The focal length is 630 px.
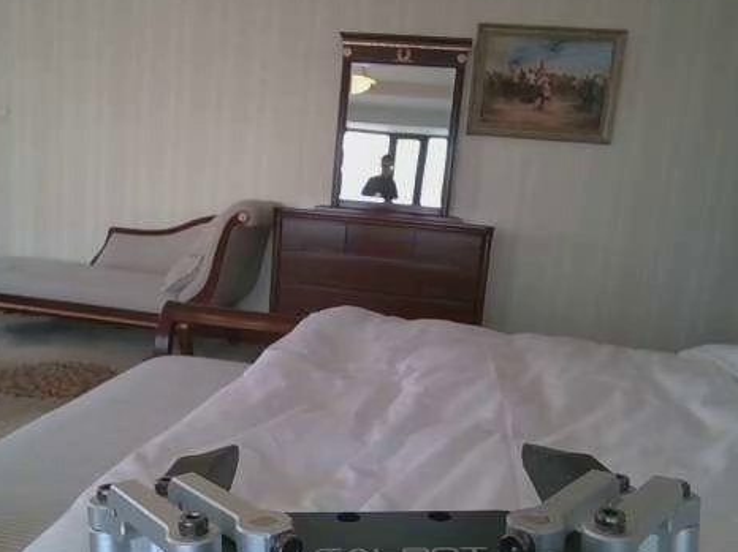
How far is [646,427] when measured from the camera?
103.9 cm

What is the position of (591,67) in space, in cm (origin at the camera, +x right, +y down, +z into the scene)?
(120.7, -113.2, 350.1)

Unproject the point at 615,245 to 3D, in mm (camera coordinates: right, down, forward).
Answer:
(1386, -165, 3581)

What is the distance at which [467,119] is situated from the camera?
11.801 ft

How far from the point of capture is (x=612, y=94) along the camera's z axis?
11.490 feet

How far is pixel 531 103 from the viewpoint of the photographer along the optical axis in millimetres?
3552

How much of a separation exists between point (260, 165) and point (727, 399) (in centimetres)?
300.4

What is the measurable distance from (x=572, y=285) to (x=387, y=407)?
2.845m

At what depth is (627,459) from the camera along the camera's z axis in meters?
0.890

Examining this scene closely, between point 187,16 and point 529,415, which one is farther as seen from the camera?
point 187,16

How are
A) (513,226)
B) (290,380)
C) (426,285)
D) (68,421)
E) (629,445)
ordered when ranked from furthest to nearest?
(513,226) → (426,285) → (68,421) → (290,380) → (629,445)

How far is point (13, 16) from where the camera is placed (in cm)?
381.0

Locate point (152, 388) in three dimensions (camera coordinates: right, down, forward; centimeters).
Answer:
(-53.2, 27.7, 150.4)

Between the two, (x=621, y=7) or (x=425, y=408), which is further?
(x=621, y=7)

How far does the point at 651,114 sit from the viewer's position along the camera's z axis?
3.498 m

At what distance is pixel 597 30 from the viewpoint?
3.479 meters

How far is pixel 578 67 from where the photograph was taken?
350.7cm

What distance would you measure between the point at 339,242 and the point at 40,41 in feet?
7.525

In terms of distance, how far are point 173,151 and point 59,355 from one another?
4.601 ft

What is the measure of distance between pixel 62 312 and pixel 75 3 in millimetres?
1905

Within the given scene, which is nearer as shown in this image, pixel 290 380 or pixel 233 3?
pixel 290 380

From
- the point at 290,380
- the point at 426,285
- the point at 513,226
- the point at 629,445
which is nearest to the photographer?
the point at 629,445

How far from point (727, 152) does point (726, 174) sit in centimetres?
11.8
